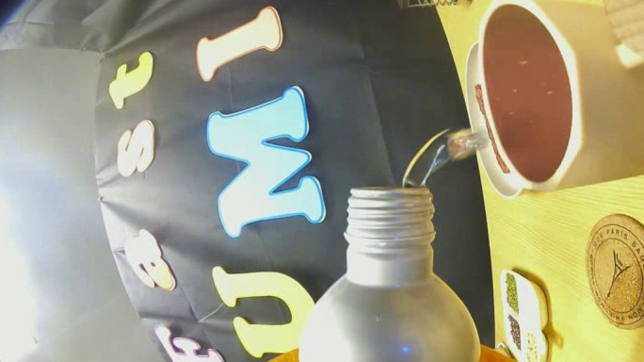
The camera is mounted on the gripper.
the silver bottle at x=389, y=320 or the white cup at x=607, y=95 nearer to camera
white cup
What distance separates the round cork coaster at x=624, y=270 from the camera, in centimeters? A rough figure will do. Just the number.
11
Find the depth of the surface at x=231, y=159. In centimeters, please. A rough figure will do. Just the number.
72
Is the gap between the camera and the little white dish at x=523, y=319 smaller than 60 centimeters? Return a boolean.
true
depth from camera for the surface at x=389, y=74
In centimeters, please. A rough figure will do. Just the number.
60
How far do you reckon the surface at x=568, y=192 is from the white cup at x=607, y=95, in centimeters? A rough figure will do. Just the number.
20
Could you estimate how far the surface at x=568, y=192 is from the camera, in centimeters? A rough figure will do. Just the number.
19
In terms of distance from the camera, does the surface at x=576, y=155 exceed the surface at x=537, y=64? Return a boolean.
false
